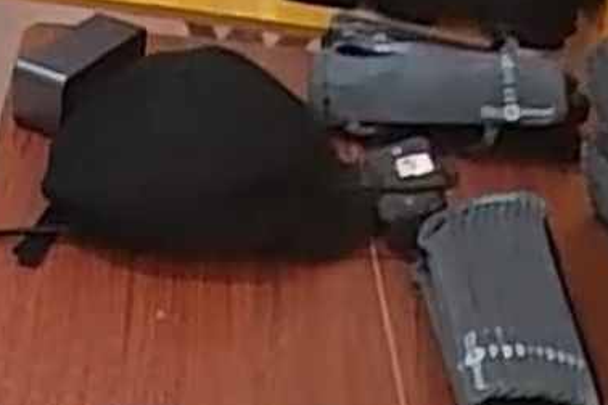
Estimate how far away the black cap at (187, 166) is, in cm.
86.5
